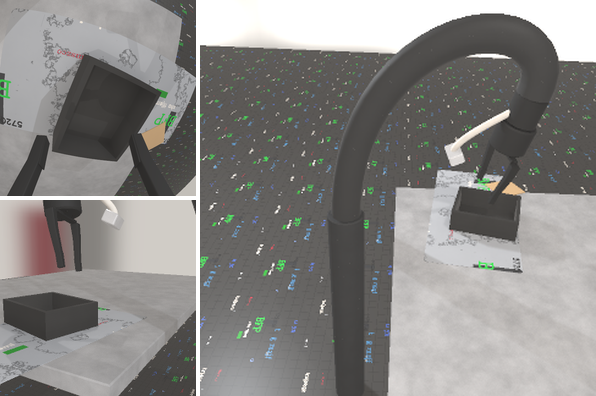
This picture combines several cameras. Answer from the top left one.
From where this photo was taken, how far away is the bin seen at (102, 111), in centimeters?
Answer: 23.8 cm.
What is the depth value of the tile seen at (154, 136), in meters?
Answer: 0.311 m.
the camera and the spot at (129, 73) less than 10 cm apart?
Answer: No.
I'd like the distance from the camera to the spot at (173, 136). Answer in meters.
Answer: 1.440 m.
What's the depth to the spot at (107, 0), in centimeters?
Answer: 16.6 cm.
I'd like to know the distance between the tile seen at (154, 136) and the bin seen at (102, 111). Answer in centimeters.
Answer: 17.9 cm.
